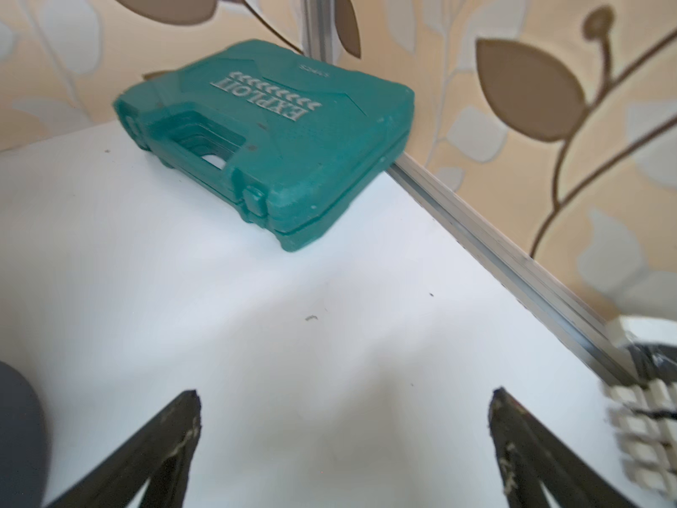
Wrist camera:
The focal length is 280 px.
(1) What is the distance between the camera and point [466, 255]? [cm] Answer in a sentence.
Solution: It's roughly 23.3 cm from the lens.
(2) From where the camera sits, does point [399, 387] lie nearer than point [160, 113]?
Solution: Yes
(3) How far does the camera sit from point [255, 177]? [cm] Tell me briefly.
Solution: Looks like 19.7 cm.
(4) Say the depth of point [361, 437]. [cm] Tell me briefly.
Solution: 15.7 cm or so.
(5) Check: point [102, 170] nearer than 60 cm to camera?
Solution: Yes
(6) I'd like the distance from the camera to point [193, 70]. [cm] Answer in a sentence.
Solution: The depth is 29.5 cm.
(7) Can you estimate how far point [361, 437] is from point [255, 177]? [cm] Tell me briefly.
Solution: About 16.4 cm apart.
